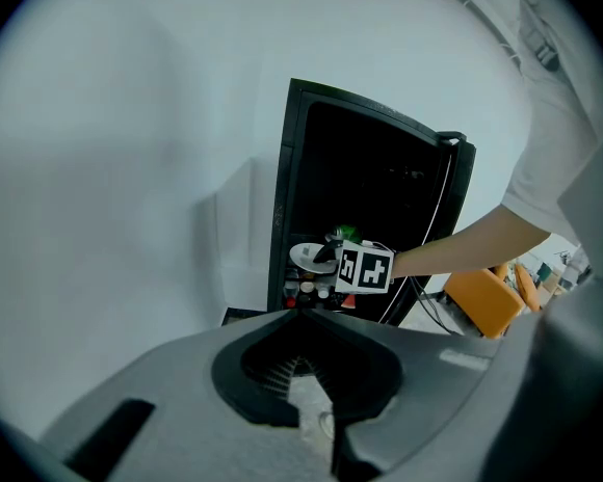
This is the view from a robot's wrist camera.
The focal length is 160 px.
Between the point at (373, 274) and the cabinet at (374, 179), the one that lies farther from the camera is the cabinet at (374, 179).
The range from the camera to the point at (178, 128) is 0.261 m.
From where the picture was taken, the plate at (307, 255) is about 0.438 m away.
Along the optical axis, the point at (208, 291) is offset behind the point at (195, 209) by 0.163 m.
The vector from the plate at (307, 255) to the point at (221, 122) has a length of 0.578 m.
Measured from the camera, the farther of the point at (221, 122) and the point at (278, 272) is the point at (221, 122).
